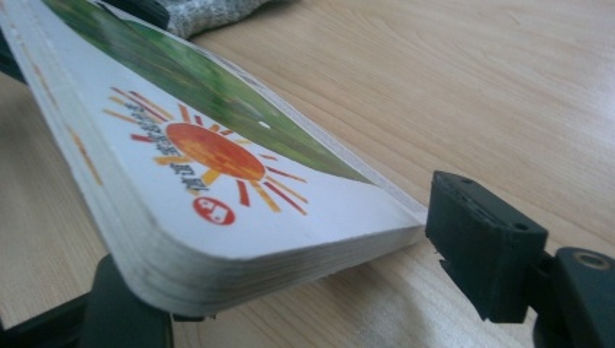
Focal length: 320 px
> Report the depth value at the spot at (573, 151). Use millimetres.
approx. 161 mm
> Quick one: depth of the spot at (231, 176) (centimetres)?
approx. 6.9 cm
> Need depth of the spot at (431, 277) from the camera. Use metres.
approx. 0.132 m
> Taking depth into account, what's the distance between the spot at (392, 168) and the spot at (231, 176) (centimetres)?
approx. 11.7 cm
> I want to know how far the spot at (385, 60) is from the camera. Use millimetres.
approx. 229 mm
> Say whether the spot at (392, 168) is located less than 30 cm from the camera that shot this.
yes
